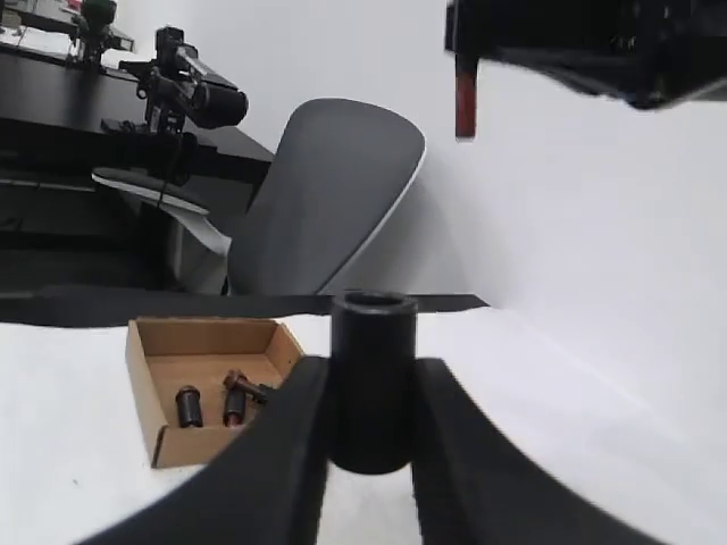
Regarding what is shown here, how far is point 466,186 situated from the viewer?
1027 millimetres

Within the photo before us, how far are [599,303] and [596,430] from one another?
0.721ft

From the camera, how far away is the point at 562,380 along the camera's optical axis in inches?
30.93

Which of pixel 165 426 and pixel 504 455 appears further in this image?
pixel 165 426

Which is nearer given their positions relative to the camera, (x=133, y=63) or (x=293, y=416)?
(x=293, y=416)

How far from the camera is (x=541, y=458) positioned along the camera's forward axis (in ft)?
1.926

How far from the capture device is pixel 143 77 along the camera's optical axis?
4.527 ft

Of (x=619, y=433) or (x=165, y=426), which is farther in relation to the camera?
(x=619, y=433)

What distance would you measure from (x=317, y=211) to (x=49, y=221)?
144.4 cm

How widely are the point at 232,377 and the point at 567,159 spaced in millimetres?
620

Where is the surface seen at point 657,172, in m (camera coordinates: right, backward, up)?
(0.397, -0.768, 0.103)

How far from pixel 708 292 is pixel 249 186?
1.072m

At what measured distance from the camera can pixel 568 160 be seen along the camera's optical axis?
0.871 meters

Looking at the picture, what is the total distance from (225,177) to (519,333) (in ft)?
2.779

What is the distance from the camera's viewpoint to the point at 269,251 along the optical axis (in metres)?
1.155

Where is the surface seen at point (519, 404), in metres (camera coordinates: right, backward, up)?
(0.187, -0.680, -0.189)

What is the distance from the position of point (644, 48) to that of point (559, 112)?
71.2cm

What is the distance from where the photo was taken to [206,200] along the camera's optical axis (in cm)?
140.0

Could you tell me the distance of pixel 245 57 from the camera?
1672mm

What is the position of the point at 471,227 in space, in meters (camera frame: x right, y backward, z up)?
(0.196, -1.020, 0.037)

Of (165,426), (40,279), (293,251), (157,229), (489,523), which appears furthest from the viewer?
(157,229)

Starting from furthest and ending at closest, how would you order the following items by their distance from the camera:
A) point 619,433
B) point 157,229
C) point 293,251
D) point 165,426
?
point 157,229 > point 293,251 > point 619,433 > point 165,426

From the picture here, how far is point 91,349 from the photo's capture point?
51.6 centimetres
